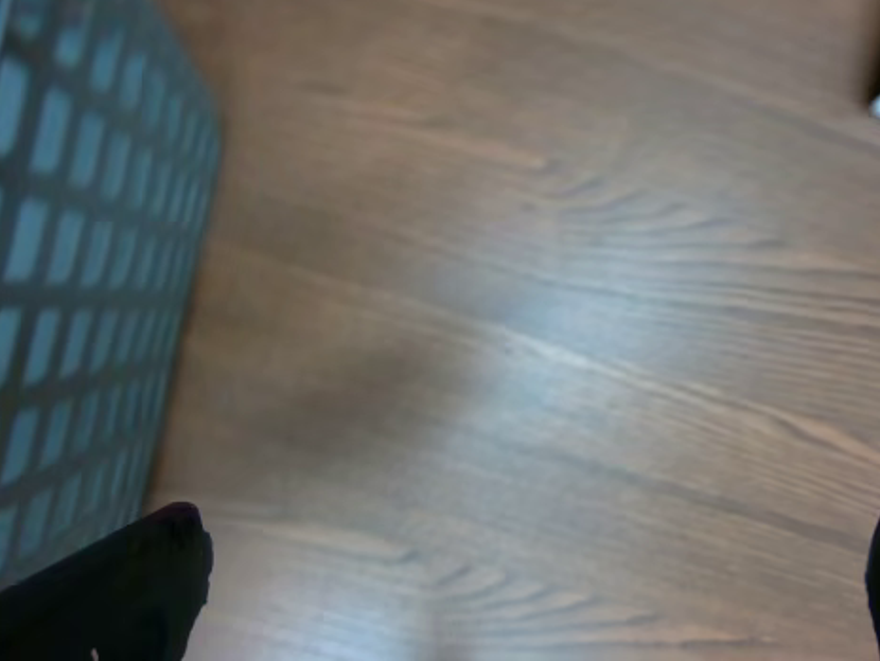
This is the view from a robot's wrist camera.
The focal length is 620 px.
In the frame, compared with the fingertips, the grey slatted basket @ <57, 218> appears higher.
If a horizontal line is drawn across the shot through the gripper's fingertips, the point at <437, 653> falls below it.
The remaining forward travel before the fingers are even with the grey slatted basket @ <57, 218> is 5.3 in.
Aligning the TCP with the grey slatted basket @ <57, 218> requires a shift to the left.
